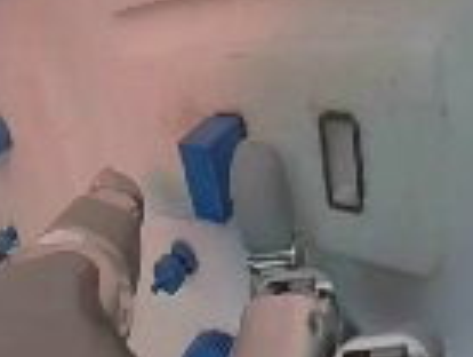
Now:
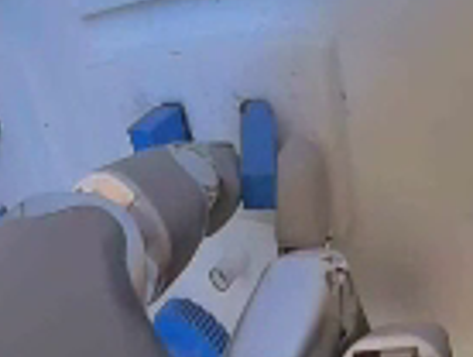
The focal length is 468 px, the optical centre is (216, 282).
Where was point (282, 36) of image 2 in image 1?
[377, 37]
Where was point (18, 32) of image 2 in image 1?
[36, 32]
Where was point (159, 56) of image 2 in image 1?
[216, 57]
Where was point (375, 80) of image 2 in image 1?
out of view
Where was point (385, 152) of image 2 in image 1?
out of view
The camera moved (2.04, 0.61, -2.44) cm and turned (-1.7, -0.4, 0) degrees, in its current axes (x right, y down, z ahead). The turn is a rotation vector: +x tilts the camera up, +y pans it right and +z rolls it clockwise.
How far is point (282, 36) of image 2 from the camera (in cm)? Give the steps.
Match in image 1: (377, 37)
Lens distortion: too large to triangulate
Depth by eye ≈ 12.5 cm
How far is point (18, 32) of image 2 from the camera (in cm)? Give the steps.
Match in image 1: (36, 32)
Lens distortion: too large to triangulate
Depth by eye ≈ 20.9 cm
